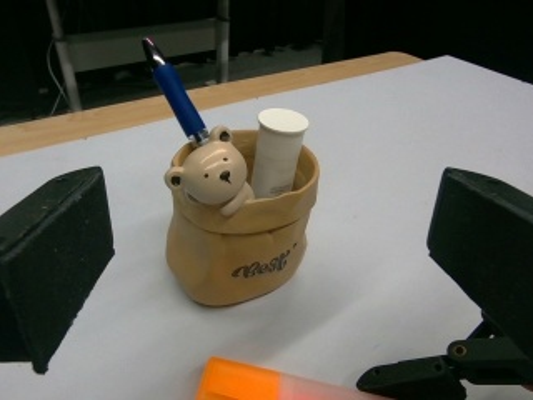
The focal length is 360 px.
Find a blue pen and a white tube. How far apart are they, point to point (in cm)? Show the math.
Blue pen: pixel (170, 87), depth ≈ 18.6 cm
White tube: pixel (278, 154), depth ≈ 18.8 cm
Difference in the image plane ≈ 6.6 cm
Depth difference = 18.8 - 18.6 = 0.2 cm
Total distance = sqrt(difference in the image plane^2 + depth difference^2) = sqrt(6.6^2 + 0.2^2) = 6.6 cm
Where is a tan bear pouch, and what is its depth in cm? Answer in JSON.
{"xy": [242, 259], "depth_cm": 18.5}
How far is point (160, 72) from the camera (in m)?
0.185
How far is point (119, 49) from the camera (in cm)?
162.2
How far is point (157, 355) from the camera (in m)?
0.189
